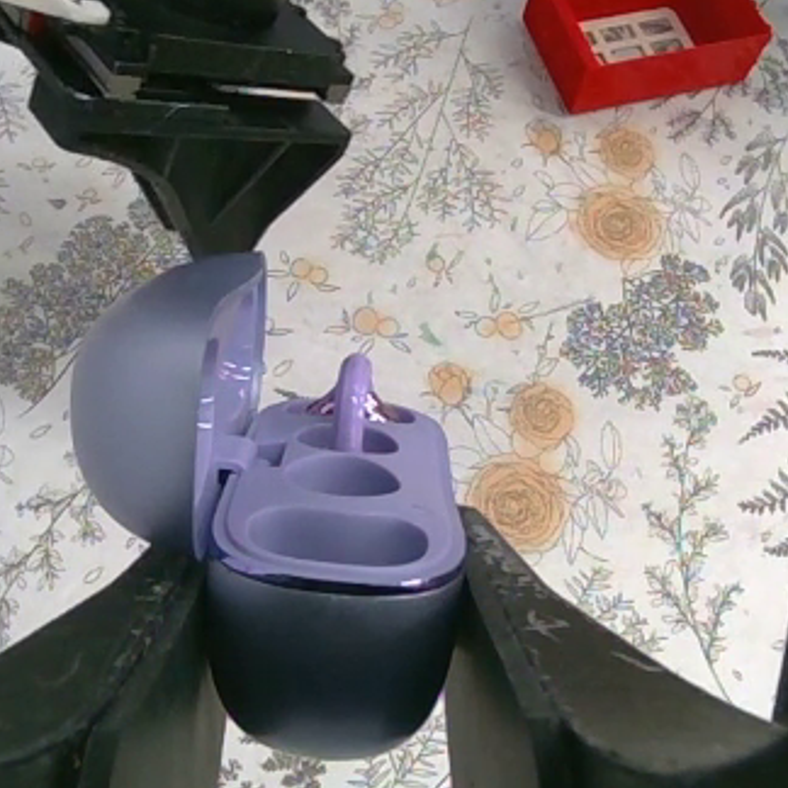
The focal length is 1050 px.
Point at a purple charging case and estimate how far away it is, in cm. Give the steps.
Pixel: (297, 490)
Edges: (154, 278), (425, 719)
Apparent size = √((425 - 154)² + (719 - 278)²) = 518 px
True size ≈ 5.9 cm
Distance = focal length × true size / apparent size = 1050 × 5.9 / 518 = 12.0 cm
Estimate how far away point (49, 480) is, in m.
0.400
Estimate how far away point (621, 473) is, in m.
0.421
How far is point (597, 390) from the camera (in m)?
0.437
